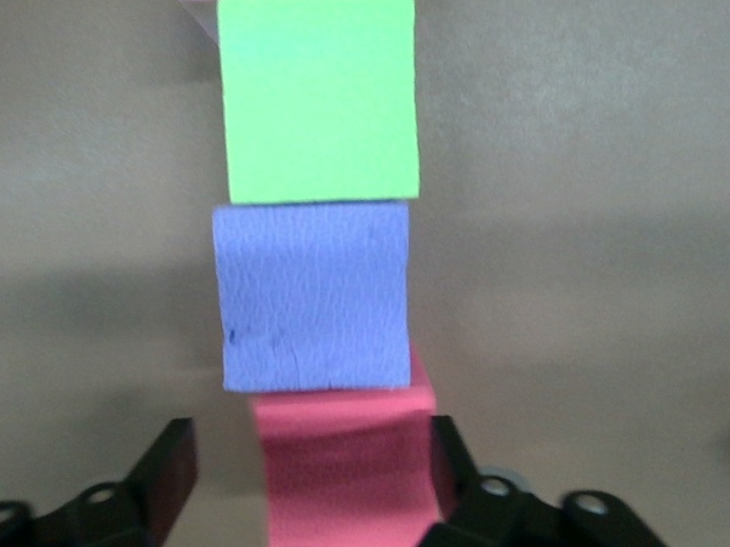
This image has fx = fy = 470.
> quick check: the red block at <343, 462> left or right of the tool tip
right
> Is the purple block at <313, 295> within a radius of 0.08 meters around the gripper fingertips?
Yes.
